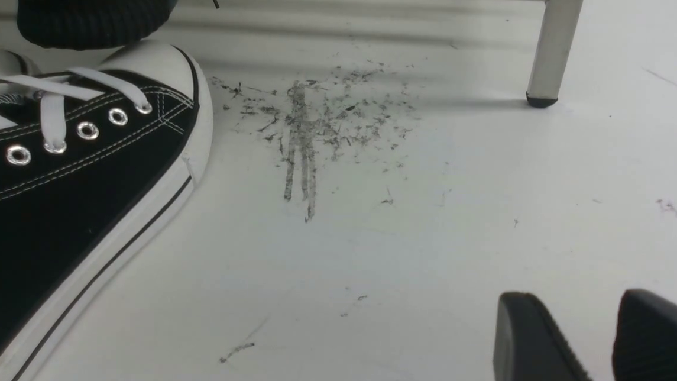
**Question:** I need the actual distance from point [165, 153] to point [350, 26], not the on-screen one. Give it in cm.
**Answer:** 28.5 cm

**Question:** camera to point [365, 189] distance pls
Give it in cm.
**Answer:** 36.8 cm

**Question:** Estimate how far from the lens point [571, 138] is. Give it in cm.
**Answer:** 38.7 cm

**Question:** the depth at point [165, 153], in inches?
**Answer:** 13.6 in

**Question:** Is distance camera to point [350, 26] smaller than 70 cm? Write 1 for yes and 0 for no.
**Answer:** 1

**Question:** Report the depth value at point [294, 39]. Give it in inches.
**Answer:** 21.5 in

